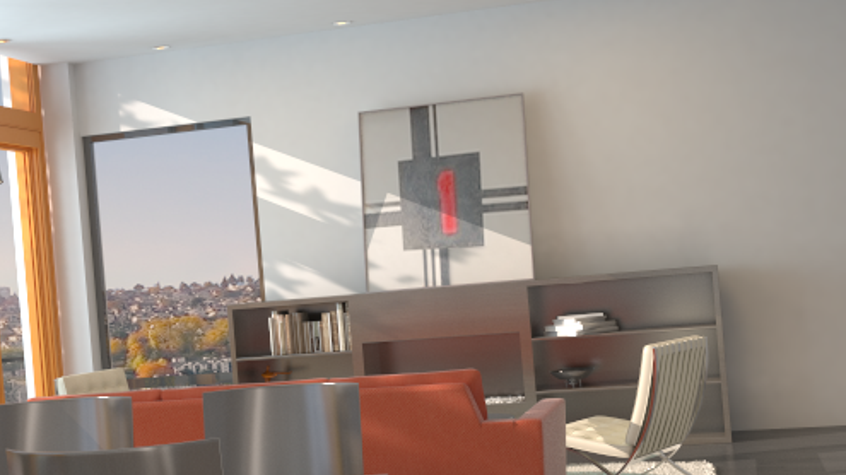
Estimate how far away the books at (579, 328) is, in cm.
1038.2
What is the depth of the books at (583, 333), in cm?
1038.2
